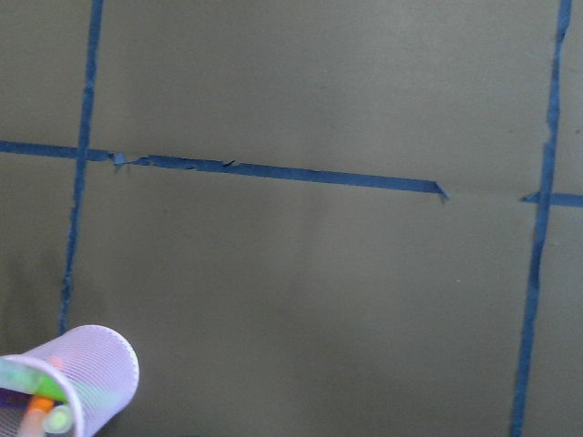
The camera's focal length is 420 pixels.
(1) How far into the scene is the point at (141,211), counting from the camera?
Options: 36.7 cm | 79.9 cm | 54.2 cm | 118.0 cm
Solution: 36.7 cm
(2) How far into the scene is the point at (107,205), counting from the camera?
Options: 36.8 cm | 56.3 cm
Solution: 36.8 cm
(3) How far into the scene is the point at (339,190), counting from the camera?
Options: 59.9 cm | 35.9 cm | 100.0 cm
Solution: 35.9 cm
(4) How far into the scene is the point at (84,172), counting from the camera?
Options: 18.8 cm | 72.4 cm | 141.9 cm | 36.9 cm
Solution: 36.9 cm
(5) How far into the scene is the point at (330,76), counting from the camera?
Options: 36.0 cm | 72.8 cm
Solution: 36.0 cm
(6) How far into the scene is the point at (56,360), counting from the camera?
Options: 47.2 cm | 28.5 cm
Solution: 28.5 cm
